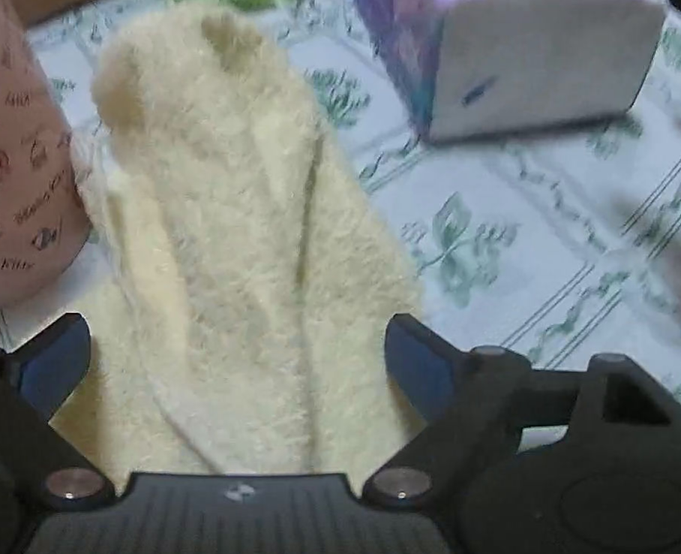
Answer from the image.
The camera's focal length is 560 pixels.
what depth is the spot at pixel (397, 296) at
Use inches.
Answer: It's roughly 6.7 inches from the lens.
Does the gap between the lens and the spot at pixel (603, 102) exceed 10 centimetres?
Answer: yes
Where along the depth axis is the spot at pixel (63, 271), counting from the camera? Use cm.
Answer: 17.8 centimetres, roughly.
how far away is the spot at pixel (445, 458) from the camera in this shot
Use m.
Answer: Maybe 0.074 metres.
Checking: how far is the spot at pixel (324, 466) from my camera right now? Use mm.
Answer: The depth is 148 millimetres.
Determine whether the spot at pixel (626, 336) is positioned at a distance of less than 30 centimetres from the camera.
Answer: yes
